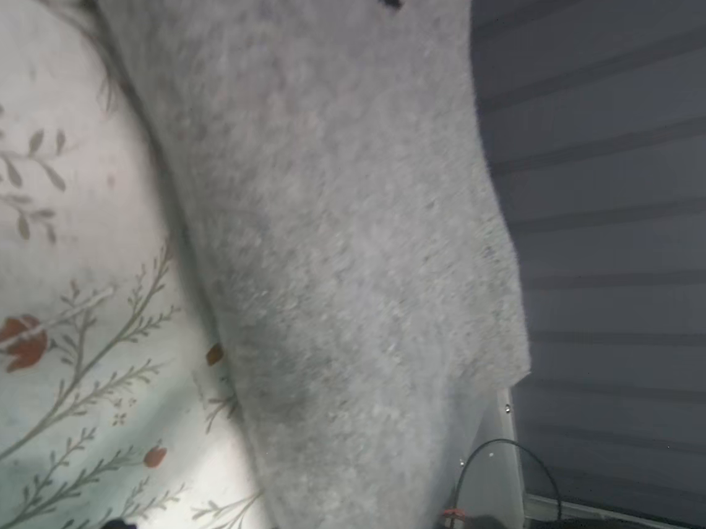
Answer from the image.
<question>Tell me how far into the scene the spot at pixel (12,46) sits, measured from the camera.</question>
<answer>3.6 inches, roughly.</answer>
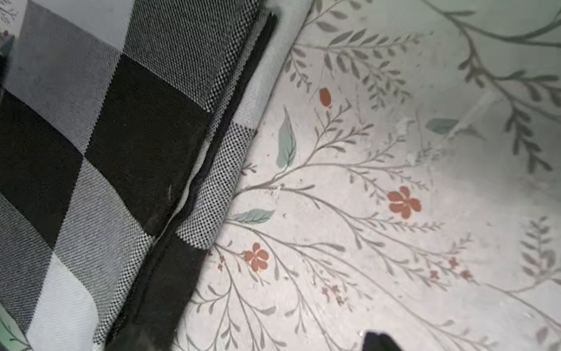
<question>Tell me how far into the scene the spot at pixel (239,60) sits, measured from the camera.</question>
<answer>8.6 inches, roughly.</answer>
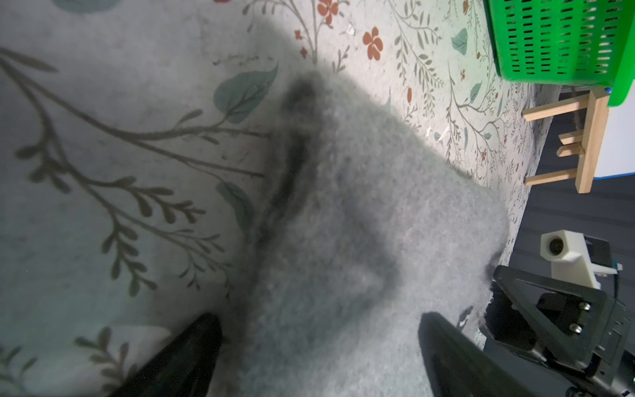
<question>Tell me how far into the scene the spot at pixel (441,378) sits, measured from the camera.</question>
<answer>3.2 inches, roughly.</answer>
